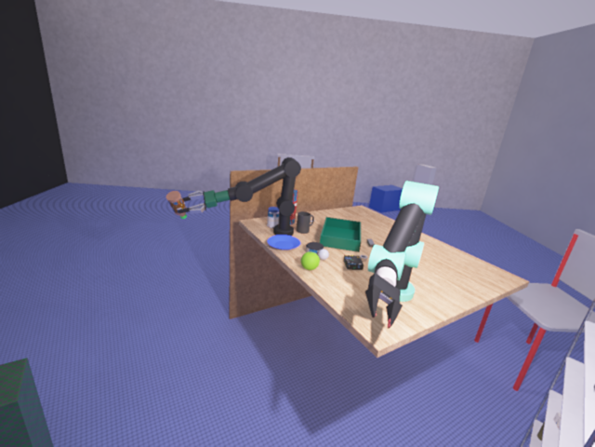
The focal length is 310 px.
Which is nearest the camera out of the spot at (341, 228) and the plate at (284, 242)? the plate at (284, 242)
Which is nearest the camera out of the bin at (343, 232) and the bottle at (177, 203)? the bottle
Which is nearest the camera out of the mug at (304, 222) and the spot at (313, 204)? the mug at (304, 222)
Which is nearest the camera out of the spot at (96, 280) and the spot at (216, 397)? the spot at (216, 397)
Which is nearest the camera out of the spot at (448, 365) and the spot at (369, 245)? the spot at (369, 245)
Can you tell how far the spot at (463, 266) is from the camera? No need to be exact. about 1.5 m
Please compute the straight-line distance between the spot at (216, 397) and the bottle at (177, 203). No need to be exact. about 1.0 m
